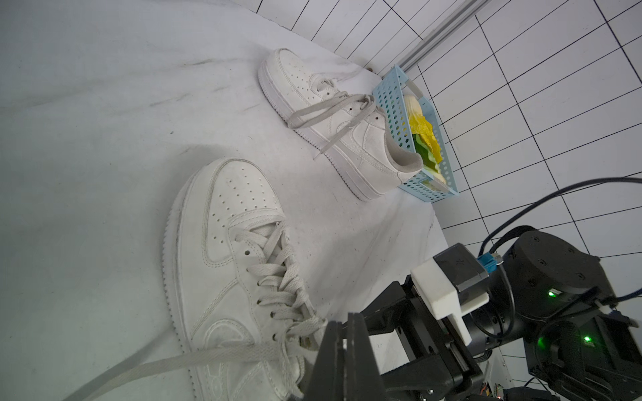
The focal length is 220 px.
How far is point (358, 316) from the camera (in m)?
0.090
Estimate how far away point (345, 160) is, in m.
0.358
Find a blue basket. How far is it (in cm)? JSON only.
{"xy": [389, 95], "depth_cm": 52.7}
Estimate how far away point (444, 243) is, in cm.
61.9
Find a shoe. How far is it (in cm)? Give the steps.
Position in the image: (337, 120)
Edge pixels: (273, 52), (401, 184)
Size in pixels = √((401 - 273)² + (184 - 52)²) = 184 px
True size ≈ 26.1 cm
Distance from the camera = focal length × true size / size in pixels = 220 × 26.1 / 184 = 31.2 cm
